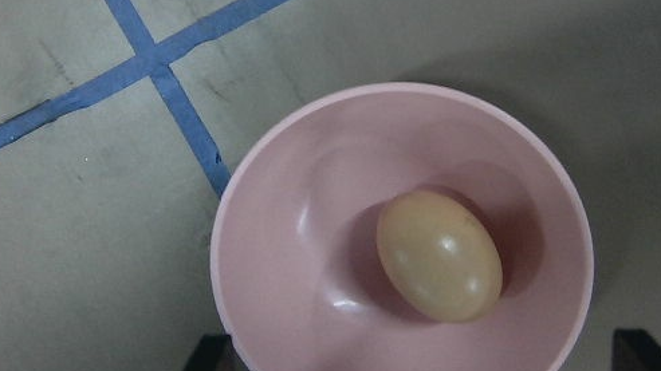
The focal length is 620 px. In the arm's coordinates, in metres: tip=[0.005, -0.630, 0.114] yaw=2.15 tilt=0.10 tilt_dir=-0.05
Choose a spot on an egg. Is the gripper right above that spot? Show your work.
Egg: pixel (439, 256)
Going straight down, the gripper lands at: (413, 233)
Gap right in the image: about 0.009 m
Gap up in the image: about -0.007 m
Image right, in the arm's axes = (cos(yaw), sin(yaw)) = (cos(2.15), sin(2.15)) = (-0.547, 0.837)
Image up, in the arm's axes = (-sin(yaw), cos(yaw)) = (-0.837, -0.547)
Move = gap right * image right + gap up * image up = 0.009 * (-0.547, 0.837) + (-0.007) * (-0.837, -0.547) = (0.001, 0.011) m
Target = tip + move = (0.005, -0.630) + (0.001, 0.011) = (0.006, -0.619) m
Length of the move = sqrt(0.001^2 + 0.011^2) = 0.011 m
Lined up (within 0.02 m)? 0.011 < 0.02, so yes
